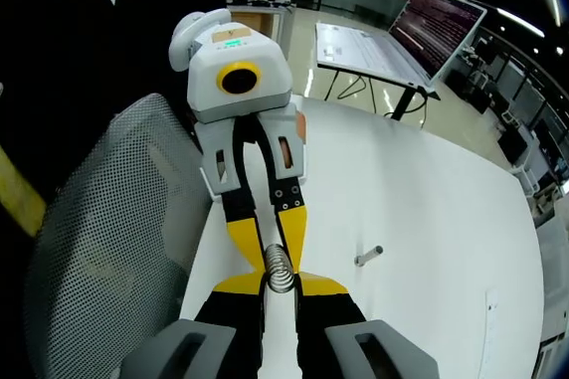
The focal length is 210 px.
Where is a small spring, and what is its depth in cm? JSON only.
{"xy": [279, 263], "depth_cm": 13.0}
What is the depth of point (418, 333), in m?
0.20
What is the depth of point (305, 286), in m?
0.09
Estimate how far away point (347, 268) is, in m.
0.27
